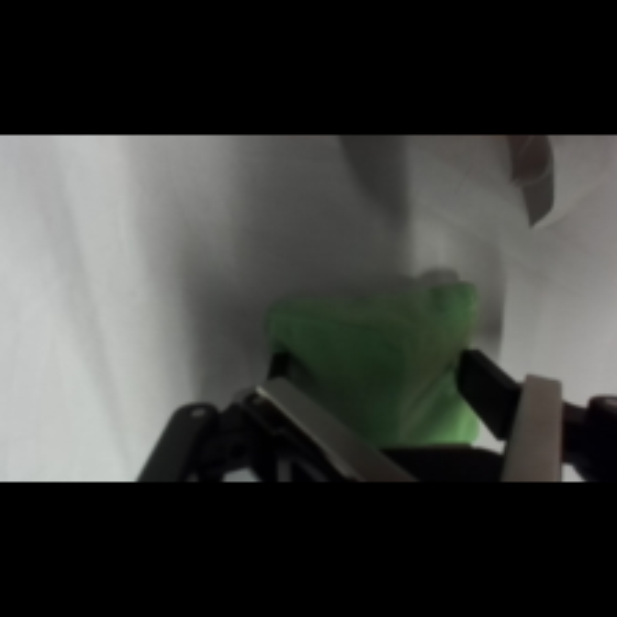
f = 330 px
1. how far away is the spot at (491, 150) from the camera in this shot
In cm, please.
Approximately 14.6 centimetres.
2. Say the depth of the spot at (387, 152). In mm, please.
Approximately 143 millimetres.
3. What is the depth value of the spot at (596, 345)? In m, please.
Approximately 0.170 metres.
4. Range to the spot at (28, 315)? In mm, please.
Approximately 150 millimetres.
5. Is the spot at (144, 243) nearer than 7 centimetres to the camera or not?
No.
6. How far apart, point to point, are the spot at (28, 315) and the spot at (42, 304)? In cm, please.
Approximately 0.8 centimetres.
